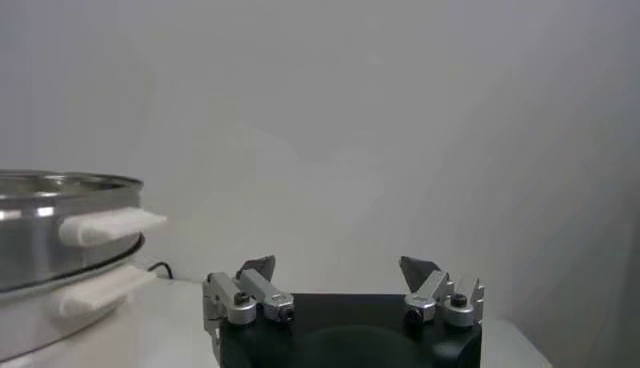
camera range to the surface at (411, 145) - 58.7 cm
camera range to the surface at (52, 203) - 26.3 cm
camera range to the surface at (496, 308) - 59.5 cm
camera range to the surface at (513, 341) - 50.5 cm
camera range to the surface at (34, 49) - 67.5 cm
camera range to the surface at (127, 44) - 64.6 cm
